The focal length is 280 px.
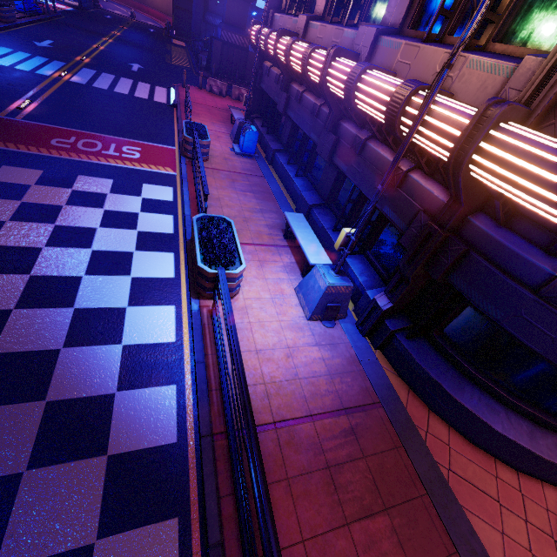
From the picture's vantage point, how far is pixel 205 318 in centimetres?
584

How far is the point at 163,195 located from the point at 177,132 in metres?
6.46

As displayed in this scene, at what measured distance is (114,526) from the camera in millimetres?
3422

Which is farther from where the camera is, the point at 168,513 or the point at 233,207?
the point at 233,207

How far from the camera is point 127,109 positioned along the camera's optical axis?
1426 centimetres

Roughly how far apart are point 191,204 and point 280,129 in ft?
26.6

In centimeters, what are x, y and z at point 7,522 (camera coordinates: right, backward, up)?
(-313, -321, -282)

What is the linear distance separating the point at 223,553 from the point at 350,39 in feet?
37.0

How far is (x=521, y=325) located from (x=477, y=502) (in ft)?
10.1

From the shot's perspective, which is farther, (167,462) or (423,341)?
(423,341)

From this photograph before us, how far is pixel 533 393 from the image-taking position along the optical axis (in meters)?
5.09

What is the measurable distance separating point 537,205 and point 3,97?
17526mm

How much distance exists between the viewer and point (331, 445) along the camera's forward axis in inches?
183

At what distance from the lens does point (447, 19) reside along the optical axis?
5.58m

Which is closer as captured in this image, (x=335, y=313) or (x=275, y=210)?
(x=335, y=313)

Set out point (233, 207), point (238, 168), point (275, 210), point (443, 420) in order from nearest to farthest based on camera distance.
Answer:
point (443, 420)
point (233, 207)
point (275, 210)
point (238, 168)

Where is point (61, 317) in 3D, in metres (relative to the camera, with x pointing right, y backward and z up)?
(-4.05, -5.20, -0.72)

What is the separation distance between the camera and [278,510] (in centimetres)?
383

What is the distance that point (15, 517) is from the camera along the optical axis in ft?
10.7

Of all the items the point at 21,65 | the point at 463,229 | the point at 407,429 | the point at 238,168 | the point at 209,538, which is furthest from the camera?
the point at 21,65

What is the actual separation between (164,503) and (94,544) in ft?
2.60

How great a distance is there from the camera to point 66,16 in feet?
97.2

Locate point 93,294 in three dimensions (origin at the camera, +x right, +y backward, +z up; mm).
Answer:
(-3811, -5738, -332)
